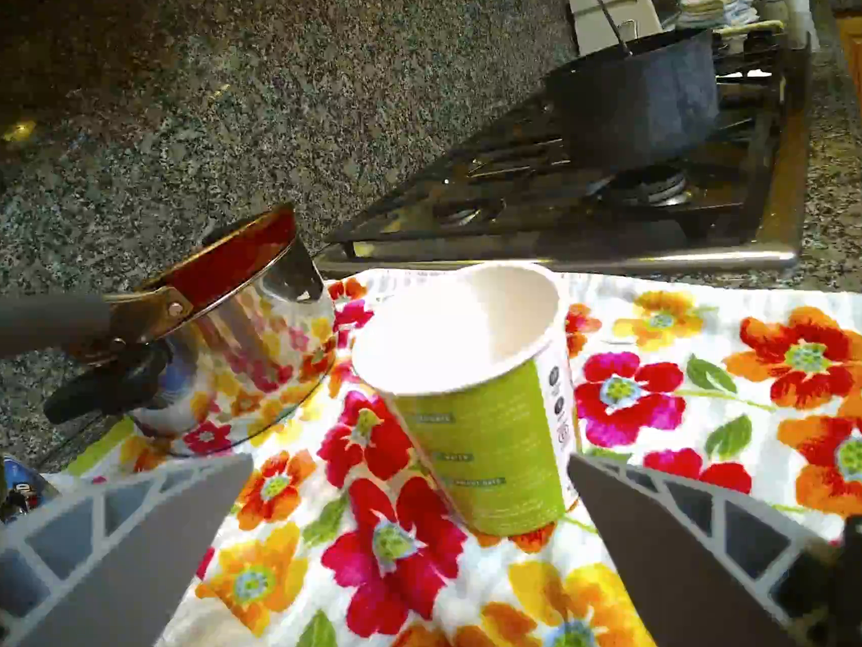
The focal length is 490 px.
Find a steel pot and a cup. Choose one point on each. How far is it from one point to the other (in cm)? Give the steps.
Steel pot: pixel (639, 105), depth ≈ 38.1 cm
Cup: pixel (464, 352), depth ≈ 22.7 cm
Offset across the image ≈ 25.4 cm
Depth offset = 38.1 − 22.7 = 15.4 cm
Straight-line distance = √(offset across the image² + depth offset²) = √(25.4² + 15.4²) = 29.7 cm
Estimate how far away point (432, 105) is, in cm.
84.5
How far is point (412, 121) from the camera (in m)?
0.813
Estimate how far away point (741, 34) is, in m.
0.849
